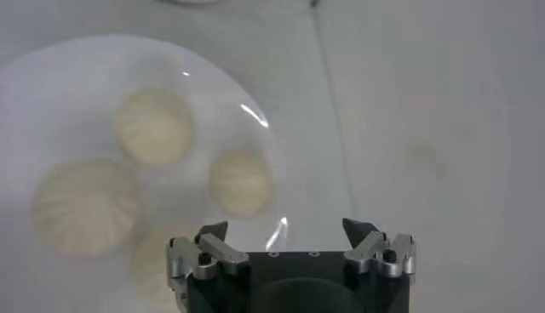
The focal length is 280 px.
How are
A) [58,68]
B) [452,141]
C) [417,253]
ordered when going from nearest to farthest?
[58,68] < [452,141] < [417,253]

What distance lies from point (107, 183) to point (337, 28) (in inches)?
18.28

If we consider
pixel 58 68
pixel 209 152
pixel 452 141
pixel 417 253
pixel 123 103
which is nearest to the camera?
pixel 58 68

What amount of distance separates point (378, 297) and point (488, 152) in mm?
323

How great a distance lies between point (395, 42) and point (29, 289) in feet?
1.716

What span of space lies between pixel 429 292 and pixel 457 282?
0.045 metres

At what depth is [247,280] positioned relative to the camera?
0.459ft

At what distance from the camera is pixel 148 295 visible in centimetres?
26.1

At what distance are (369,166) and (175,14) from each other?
0.368m

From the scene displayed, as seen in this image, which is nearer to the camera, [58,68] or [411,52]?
[58,68]

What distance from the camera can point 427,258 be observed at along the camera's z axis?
415 millimetres

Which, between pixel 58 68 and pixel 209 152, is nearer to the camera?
pixel 58 68

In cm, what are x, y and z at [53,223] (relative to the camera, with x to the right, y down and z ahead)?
(-18.2, 5.2, 22.9)

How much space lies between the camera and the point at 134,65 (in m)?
0.288

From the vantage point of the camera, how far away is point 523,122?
0.328 m

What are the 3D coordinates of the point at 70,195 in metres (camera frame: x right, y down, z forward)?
(-0.176, 0.030, 0.240)

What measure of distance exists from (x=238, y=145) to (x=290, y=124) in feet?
0.366

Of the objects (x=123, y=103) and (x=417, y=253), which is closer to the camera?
(x=123, y=103)

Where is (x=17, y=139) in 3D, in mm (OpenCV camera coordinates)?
(-204, -16, 221)

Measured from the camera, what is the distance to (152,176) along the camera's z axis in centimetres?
28.8

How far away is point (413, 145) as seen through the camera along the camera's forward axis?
425 mm

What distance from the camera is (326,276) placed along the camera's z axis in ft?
0.466

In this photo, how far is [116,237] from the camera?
0.255 m
